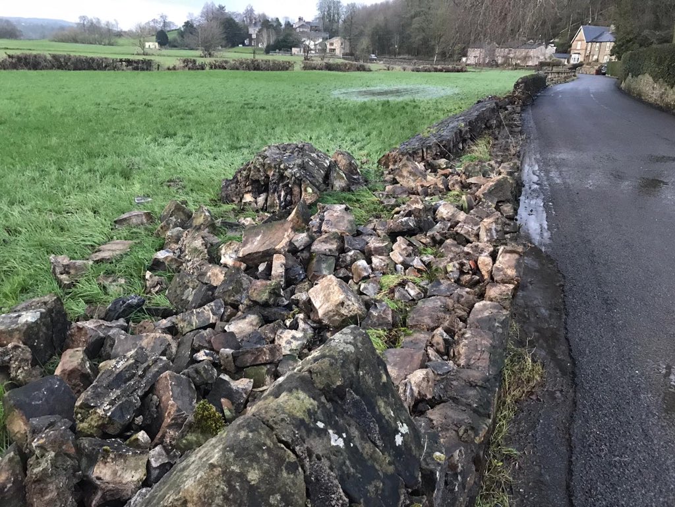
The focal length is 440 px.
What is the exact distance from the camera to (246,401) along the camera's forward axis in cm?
284

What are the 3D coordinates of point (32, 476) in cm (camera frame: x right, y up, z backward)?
(-140, -102, -202)

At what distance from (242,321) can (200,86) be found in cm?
2910

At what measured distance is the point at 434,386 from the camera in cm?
290

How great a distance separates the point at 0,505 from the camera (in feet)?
6.61

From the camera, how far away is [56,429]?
7.13ft

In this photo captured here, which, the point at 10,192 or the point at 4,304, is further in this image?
the point at 10,192

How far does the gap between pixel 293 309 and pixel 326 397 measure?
2291 mm

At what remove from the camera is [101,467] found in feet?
6.86

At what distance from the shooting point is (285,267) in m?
4.41

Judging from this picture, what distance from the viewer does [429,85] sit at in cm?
3133

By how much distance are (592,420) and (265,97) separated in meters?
22.3

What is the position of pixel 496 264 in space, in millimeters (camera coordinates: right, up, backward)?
(1634, -112, -4496)

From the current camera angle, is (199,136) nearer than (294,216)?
No

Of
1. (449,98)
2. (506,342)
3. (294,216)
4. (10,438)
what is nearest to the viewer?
(10,438)

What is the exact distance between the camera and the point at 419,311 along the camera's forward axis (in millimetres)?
3795

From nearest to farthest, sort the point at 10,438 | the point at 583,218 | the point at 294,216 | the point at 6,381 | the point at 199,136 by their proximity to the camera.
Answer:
the point at 10,438 < the point at 6,381 < the point at 294,216 < the point at 583,218 < the point at 199,136

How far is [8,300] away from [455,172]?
692 cm

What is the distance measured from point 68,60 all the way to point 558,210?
52.7m

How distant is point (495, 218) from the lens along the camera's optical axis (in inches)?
222

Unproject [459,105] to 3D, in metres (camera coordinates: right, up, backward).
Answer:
(5.07, 6.14, -18.27)

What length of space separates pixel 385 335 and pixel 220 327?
137cm

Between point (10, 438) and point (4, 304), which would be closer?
point (10, 438)
